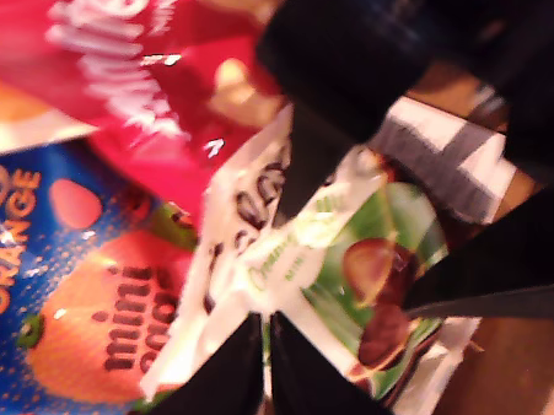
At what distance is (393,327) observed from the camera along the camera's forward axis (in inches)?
7.78

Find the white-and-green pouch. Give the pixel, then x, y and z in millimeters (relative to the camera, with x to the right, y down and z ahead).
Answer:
[361,275], at (30, 24, 200)

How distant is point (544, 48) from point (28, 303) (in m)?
0.16

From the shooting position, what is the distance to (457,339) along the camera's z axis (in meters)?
0.22

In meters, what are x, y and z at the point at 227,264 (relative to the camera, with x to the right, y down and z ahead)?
(-0.017, 0.020, 0.191)

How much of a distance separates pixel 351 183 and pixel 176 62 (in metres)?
0.07

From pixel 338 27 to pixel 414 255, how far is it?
11.2 centimetres

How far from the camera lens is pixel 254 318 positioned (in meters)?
0.13

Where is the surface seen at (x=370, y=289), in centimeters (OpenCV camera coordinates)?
(3.3, 2.9, 19.9)

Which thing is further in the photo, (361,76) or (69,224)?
(69,224)

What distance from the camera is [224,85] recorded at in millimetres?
186

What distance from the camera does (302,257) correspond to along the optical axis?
0.20m

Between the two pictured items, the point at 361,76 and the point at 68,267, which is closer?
the point at 361,76

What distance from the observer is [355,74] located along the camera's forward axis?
0.12 meters

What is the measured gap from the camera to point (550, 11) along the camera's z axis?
0.10 m

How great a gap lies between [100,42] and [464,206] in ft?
0.49

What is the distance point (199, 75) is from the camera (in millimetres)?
180
